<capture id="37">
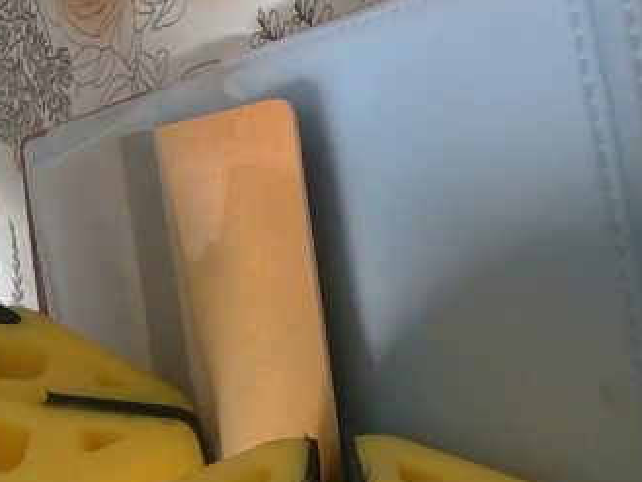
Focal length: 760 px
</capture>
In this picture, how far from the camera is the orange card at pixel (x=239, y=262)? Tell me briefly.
Roughly 0.103 metres.

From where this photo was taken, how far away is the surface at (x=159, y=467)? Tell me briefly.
Maybe 0.107 metres.

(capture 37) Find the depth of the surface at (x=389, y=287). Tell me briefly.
The surface at (x=389, y=287) sits about 0.090 metres away.

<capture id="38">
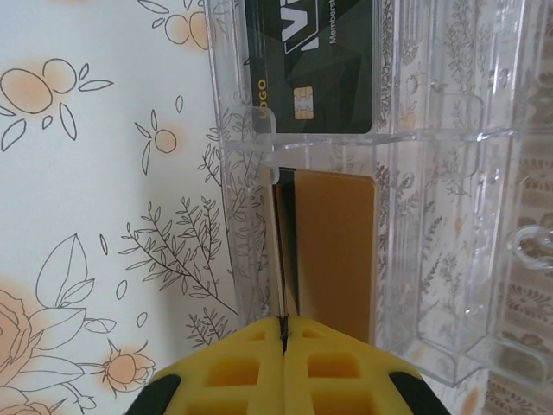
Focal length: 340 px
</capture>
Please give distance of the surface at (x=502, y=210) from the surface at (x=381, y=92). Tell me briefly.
Looks like 0.207 metres.

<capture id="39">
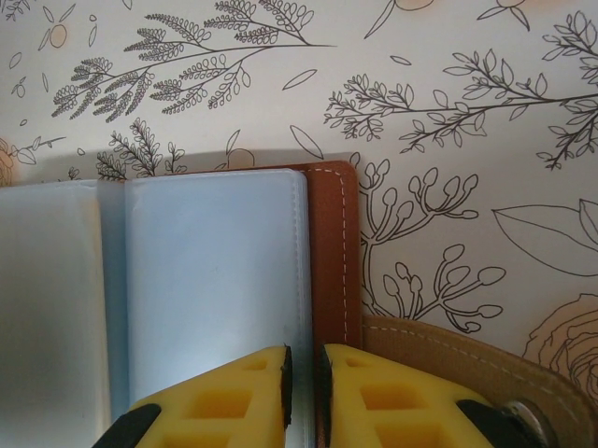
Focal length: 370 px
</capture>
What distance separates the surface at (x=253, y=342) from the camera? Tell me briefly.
Close to 0.097 metres.

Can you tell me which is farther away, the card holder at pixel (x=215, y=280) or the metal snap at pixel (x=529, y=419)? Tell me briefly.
The card holder is further.

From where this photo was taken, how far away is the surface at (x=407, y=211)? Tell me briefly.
That's 0.093 metres.

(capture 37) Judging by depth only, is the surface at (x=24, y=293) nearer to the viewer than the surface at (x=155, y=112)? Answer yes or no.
No

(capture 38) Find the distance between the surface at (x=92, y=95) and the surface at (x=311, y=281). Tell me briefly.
It's about 0.095 metres.

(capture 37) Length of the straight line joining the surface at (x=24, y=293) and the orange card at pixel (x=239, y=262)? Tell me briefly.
About 0.118 metres apart.

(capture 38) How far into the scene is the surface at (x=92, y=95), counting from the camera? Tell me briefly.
0.107 metres.

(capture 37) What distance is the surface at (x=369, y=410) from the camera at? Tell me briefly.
Somewhere near 0.096 metres.

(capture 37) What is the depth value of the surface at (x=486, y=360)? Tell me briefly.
0.081 metres.

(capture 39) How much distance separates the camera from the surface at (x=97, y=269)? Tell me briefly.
Close to 0.109 metres.

